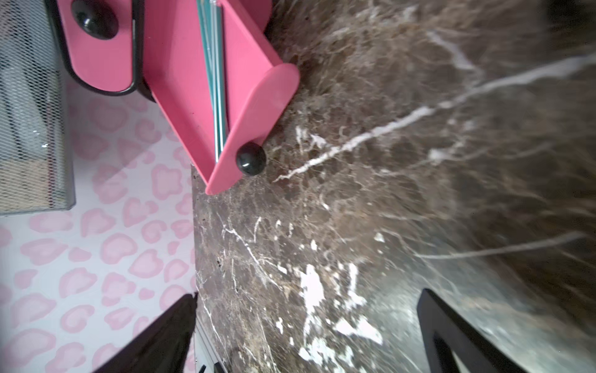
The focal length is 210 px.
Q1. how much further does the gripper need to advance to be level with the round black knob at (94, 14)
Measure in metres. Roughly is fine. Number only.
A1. 0.16

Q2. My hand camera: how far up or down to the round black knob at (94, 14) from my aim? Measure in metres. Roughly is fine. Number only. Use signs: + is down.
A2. -0.13

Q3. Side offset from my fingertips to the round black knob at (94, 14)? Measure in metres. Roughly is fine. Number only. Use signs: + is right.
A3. -0.18

